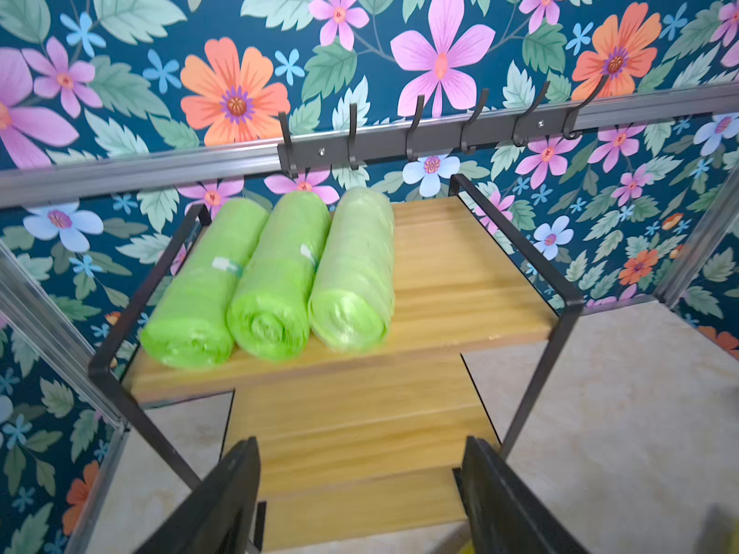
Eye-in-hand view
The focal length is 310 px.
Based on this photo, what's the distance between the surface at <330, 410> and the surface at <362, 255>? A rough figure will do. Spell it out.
twenty-three centimetres
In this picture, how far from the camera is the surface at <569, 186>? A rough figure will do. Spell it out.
fifty-four centimetres
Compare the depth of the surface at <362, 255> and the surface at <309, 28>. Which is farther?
the surface at <309, 28>
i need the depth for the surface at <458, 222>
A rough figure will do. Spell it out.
thirty-two centimetres
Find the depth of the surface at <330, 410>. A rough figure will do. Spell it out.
thirty-six centimetres
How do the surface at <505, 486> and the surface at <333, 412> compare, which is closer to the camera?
the surface at <505, 486>
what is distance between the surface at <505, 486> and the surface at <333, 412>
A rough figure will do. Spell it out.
thirty-one centimetres
